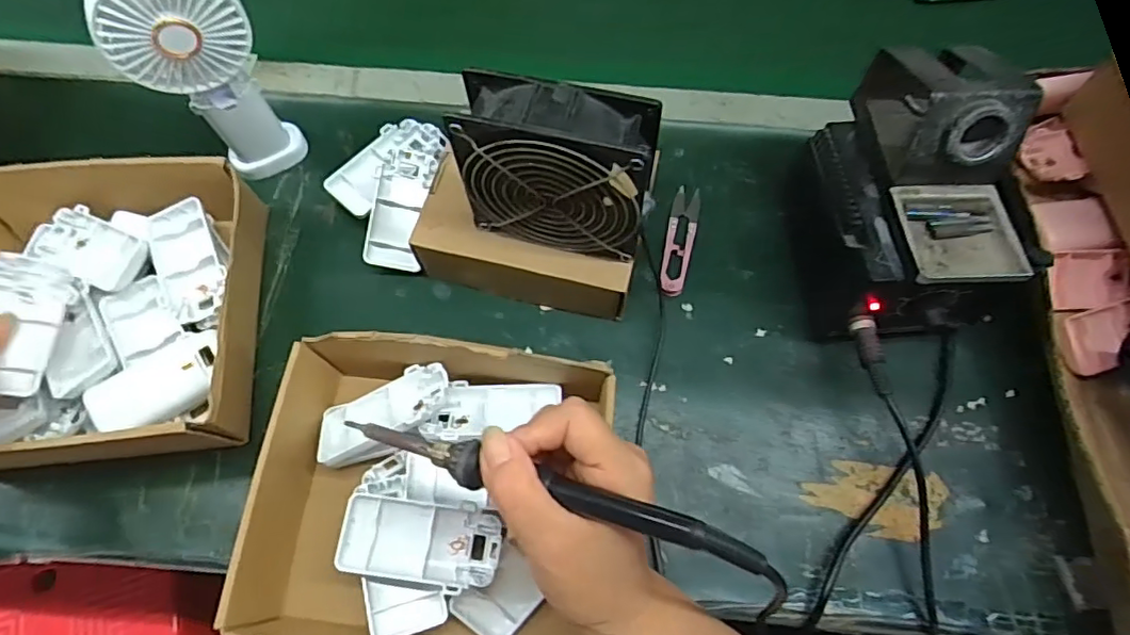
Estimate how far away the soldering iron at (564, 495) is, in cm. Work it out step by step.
Edges: (347, 420), (775, 611)
True size across the view ≈ 21.5 cm
Apparent size = sqrt((775 - 347)^2 + (611 - 420)^2) = 469 px
Focal length ≈ 600 px
Depth = focal length * true size / apparent size = 600 * 21.5 / 469 = 27.5 cm
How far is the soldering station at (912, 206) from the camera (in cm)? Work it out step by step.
Edges: (910, 46), (910, 333)
True size across the view ≈ 20.3 cm
Apparent size = 333 - 46 = 287 px
Depth = focal length * true size / apparent size = 600 * 20.3 / 287 = 42.4 cm
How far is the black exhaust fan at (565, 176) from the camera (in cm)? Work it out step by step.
Edges: (445, 130), (653, 170)
True size across the view ≈ 13.6 cm
Apparent size = sqrt((653 - 445)^2 + (170 - 130)^2) = 212 px
Depth = focal length * true size / apparent size = 600 * 13.6 / 212 = 38.5 cm
